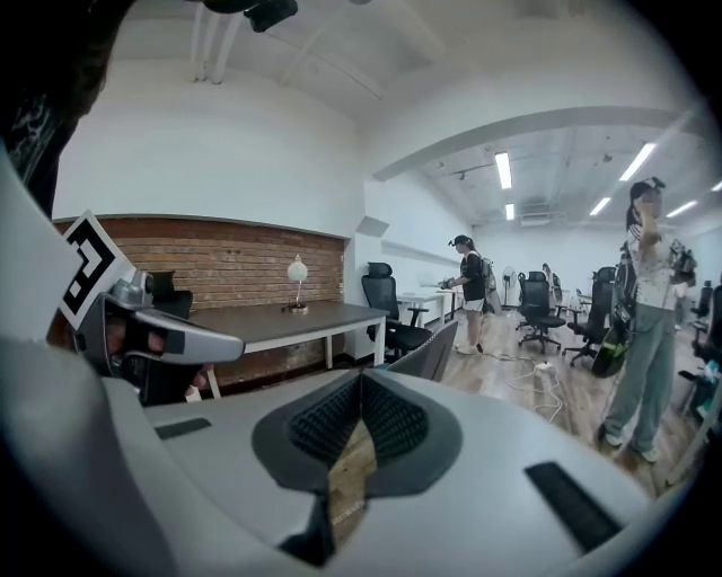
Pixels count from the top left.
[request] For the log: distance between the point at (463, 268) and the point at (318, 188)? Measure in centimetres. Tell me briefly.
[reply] They're about 187 cm apart.
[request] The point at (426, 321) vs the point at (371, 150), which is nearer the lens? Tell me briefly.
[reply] The closer one is the point at (371, 150).
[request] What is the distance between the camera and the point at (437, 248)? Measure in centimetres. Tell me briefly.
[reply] Looks like 313 cm.
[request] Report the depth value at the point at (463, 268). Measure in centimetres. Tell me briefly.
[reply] Roughly 191 cm.
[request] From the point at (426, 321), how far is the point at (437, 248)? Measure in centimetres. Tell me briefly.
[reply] ~145 cm
